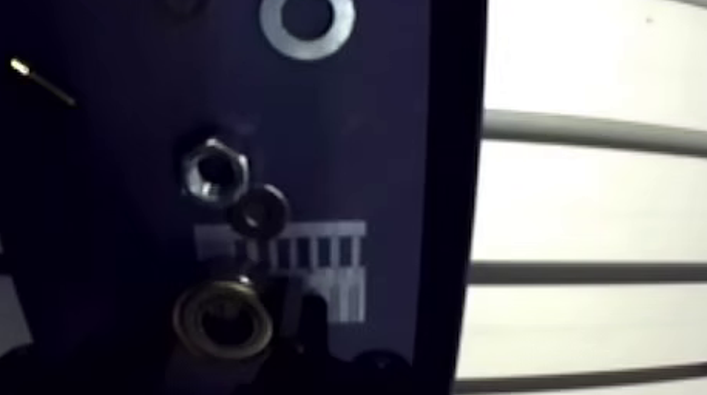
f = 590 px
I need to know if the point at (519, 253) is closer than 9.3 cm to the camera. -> No.
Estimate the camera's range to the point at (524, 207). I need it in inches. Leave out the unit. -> 7.1
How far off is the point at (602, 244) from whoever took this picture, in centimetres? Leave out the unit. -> 18.7
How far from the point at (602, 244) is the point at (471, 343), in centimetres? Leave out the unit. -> 5.7
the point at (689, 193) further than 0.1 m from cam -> Yes.
